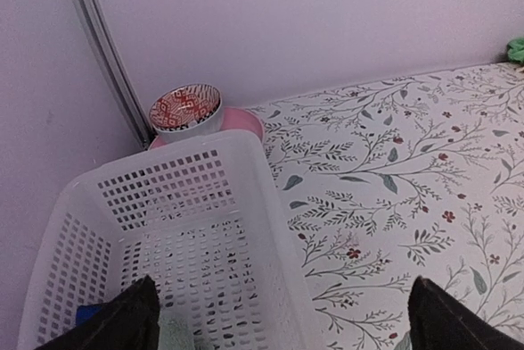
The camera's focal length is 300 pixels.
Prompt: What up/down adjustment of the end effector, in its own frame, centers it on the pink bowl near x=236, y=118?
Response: For the arm to point straight at the pink bowl near x=236, y=118, its up/down shift in the tool frame is 89 mm down.

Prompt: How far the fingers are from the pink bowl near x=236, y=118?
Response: The distance separating the pink bowl near x=236, y=118 from the fingertips is 429 mm.

